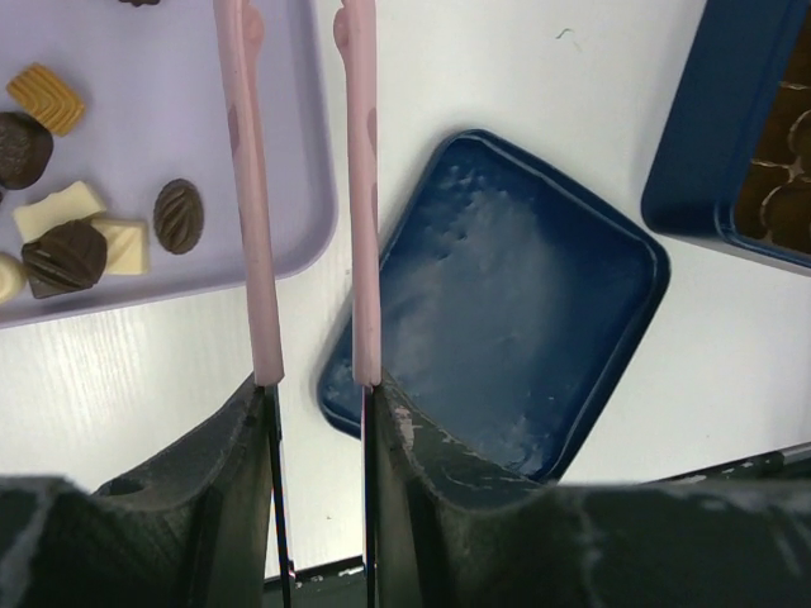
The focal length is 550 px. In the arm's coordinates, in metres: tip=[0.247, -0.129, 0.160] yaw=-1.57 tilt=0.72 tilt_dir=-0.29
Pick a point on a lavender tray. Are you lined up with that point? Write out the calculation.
Lavender tray: pixel (164, 89)
Going straight down, the gripper lands at: (254, 286)
Gap right in the image ≈ -0.041 m
Gap up in the image ≈ 0.097 m
Image right, in the arm's axes = (cos(yaw), sin(yaw)) = (cos(-1.57), sin(-1.57)) = (0.001, -1.000)
Image up, in the arm's axes = (-sin(yaw), cos(yaw)) = (1.000, 0.001)
Move = gap right * image right + gap up * image up = -0.041 * (0.001, -1.000) + 0.097 * (1.000, 0.001) = (0.097, 0.041) m
Goal = tip + move = (0.247, -0.129) + (0.097, 0.041) = (0.344, -0.088) m
Length of the move = sqrt(0.097^2 + 0.041^2) = 0.105 m
Lined up (within 0.02 m)? 0.105 >= 0.02, so no
